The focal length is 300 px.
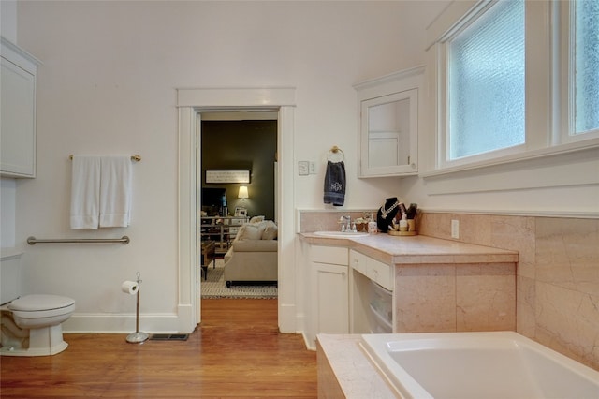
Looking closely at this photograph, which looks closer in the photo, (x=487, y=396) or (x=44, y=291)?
(x=487, y=396)

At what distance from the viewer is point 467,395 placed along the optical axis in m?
1.16

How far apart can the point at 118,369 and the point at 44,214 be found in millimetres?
1543

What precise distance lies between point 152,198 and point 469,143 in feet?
8.34

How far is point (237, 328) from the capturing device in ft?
8.81

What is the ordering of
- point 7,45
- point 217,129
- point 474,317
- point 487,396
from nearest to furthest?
point 487,396, point 474,317, point 7,45, point 217,129

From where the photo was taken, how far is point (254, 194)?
7727mm

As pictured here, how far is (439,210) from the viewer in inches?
82.3

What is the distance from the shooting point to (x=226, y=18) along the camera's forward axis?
2688mm

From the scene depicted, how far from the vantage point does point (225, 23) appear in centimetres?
268

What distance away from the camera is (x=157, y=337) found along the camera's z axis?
99.2 inches

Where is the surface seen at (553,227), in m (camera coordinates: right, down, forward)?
(1.04, 0.11, 1.22)

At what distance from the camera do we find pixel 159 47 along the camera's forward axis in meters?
2.66

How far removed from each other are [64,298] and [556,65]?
342cm

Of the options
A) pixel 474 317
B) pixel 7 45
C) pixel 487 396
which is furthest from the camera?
pixel 7 45

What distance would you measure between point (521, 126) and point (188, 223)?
246cm

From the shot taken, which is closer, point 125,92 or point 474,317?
point 474,317

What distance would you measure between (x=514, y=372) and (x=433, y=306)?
14.2 inches

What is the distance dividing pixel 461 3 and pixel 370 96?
0.91 metres

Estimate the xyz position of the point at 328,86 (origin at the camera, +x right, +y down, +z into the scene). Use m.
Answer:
(0.26, -1.02, 2.71)

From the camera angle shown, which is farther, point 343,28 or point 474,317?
point 343,28

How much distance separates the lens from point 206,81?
2672 millimetres

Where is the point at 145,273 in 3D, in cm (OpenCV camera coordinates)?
(-136, 65, 265)
